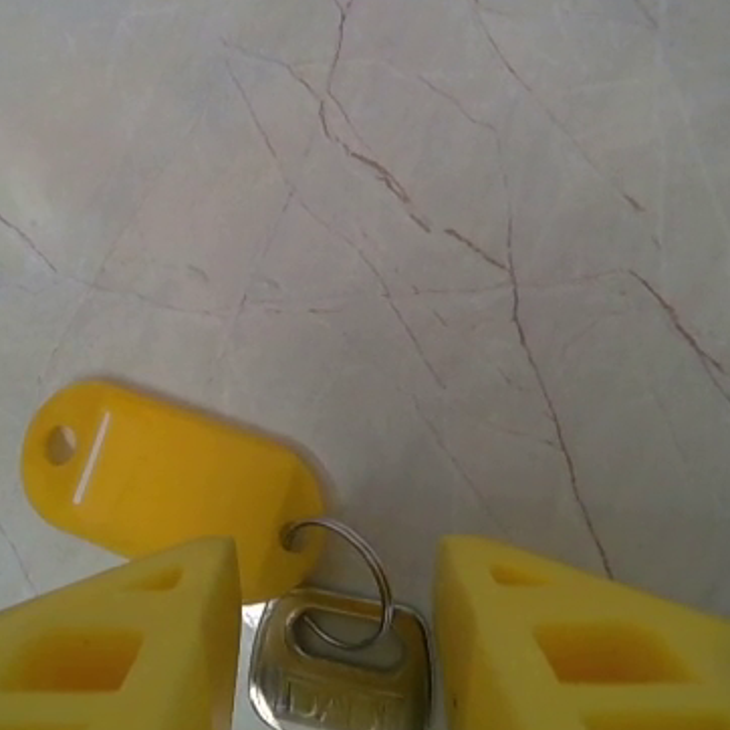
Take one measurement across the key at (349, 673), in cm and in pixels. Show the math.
Actual span ≈ 2.4 cm
Opposite edges: (249, 673), (430, 673)
Span in the image = 430 - 249 = 181 px
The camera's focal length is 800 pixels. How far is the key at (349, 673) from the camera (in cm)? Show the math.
Distance from the camera = focal length · actual span / span in the image = 800 · 2.4 / 181 = 10.6 cm
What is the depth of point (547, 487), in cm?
9.8
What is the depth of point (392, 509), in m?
0.104
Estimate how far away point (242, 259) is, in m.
0.115
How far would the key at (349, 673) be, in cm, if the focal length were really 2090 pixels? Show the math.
Distance from the camera = focal length · actual span / span in the image = 2090 · 2.4 / 181 = 27.7 cm
